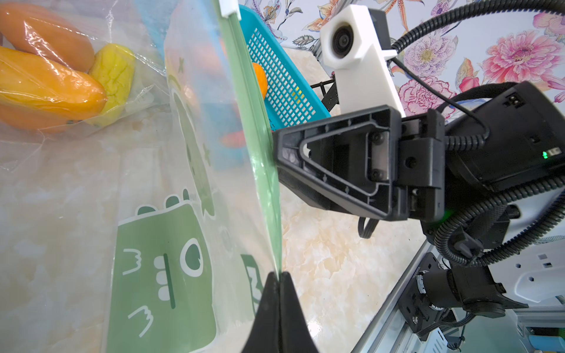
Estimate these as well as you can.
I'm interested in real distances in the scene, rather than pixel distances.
How far is pixel (127, 315) from pixel (56, 97)? -> Just about 22.2 cm.
how far is it pixel (269, 102) to pixel (420, 152) -> Roughly 40.6 cm.
Give me the depth of pixel (269, 102). -> The depth is 47.9 cm.
Please tell me whether pixel (127, 315) or pixel (435, 118) is farther from the camera. -> I think pixel (127, 315).
Find which of pixel (420, 152) and pixel (323, 292) lies farther from the camera. -> Farther: pixel (323, 292)
How far is pixel (56, 97) from me, looking through this camera? -> Around 19.5 cm.
Under 6 cm from the camera, pixel (375, 141)? Return a boolean. -> False
